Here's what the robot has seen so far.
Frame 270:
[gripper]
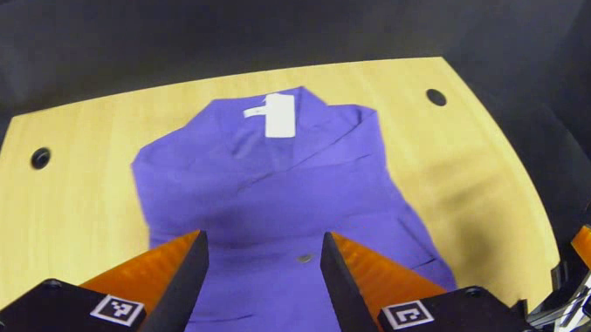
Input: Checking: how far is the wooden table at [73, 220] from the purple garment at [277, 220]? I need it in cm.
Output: ~34.9 cm
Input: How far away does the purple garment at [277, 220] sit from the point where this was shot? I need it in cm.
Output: The purple garment at [277, 220] sits about 40.0 cm away.
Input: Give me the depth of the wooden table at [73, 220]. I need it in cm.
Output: Estimated at 35.7 cm.
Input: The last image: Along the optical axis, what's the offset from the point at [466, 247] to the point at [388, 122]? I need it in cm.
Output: Something like 12.1 cm.
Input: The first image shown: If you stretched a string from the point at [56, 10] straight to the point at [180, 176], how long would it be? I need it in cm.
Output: Approximately 36.3 cm.
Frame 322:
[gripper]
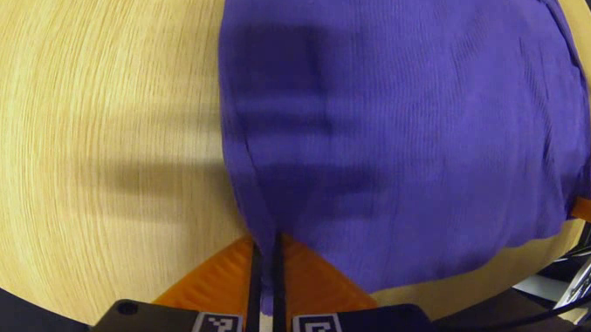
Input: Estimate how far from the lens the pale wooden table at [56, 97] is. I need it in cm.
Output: It's about 14.7 cm away.
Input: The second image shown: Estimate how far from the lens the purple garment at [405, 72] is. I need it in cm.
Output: I'd estimate 16.5 cm.
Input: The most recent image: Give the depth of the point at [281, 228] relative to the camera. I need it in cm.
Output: I'd estimate 16.3 cm.
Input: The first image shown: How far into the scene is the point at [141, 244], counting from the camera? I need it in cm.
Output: The point at [141, 244] sits about 36.2 cm away.
